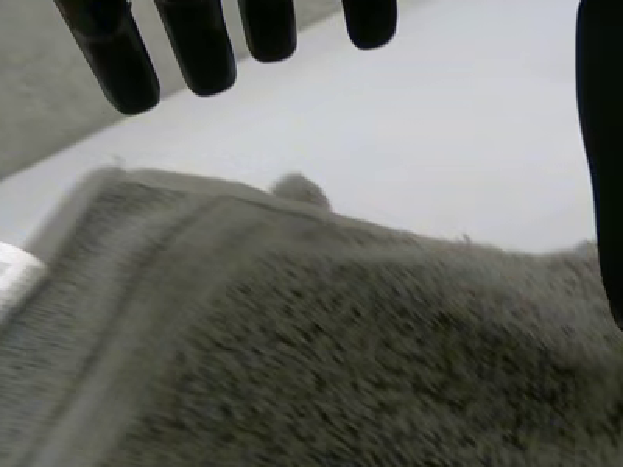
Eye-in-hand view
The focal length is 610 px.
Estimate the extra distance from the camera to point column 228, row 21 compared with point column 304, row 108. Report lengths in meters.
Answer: 0.196 m
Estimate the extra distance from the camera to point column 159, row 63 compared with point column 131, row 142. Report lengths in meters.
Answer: 0.093 m
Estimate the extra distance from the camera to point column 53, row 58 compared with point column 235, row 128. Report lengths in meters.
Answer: 0.081 m
